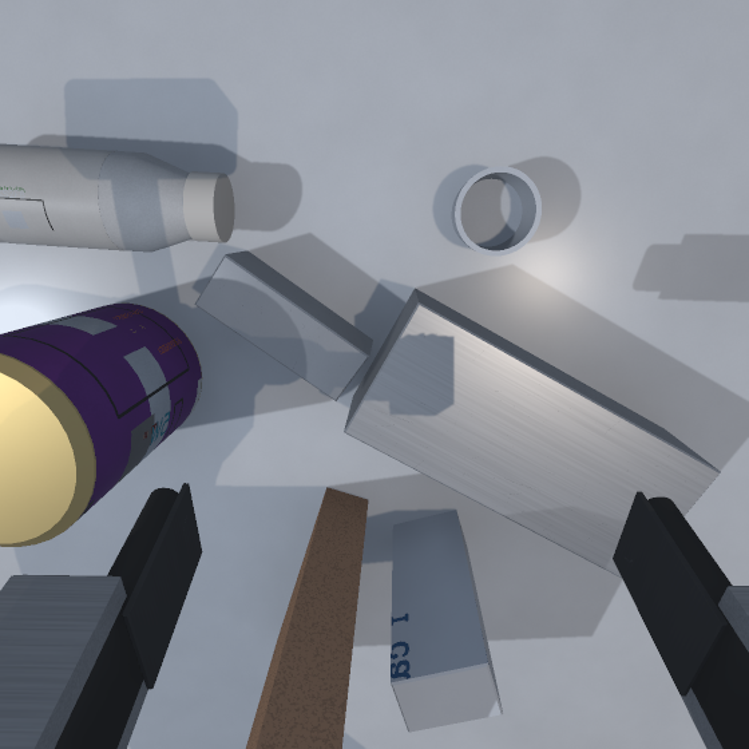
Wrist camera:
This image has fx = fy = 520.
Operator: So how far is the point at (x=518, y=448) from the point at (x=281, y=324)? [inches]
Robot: 4.6
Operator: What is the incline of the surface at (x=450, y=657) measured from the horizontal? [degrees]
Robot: 90
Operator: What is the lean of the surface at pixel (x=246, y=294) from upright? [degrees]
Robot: 90
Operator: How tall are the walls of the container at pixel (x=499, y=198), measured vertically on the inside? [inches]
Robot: 0.9
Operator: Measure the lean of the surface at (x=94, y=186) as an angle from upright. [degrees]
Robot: 76
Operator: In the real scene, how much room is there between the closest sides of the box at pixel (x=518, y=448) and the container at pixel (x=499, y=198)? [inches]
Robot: 1.1
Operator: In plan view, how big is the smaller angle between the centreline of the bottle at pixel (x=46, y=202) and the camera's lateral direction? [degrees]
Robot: 3
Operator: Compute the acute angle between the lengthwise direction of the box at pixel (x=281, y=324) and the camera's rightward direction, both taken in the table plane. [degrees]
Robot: 36
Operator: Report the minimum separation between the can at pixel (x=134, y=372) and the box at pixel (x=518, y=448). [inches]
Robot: 3.2
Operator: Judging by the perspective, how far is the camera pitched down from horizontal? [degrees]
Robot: 74
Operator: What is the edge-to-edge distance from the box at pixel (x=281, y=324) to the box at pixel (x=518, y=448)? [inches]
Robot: 0.2
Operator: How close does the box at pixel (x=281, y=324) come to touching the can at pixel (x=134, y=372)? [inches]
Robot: 1.1
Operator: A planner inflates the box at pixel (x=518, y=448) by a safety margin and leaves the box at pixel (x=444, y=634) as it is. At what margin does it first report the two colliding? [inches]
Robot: 1.2
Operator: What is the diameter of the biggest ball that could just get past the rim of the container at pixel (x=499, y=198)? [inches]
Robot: 1.3
